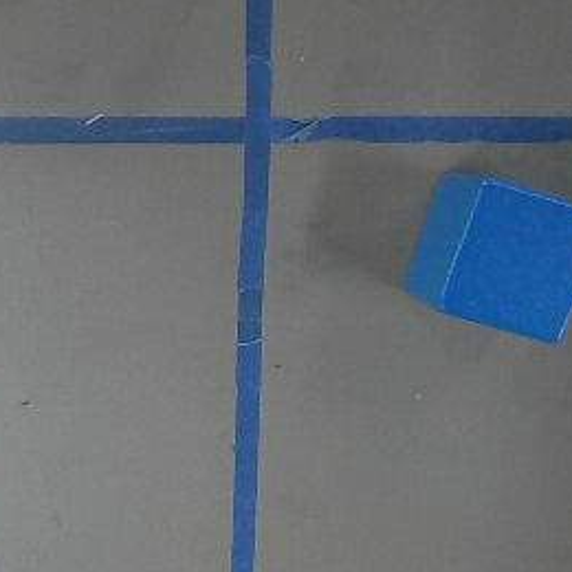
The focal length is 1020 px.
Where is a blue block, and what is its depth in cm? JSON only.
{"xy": [504, 258], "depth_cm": 36.3}
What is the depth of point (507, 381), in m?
0.429
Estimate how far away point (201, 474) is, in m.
0.437
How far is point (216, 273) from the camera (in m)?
0.413
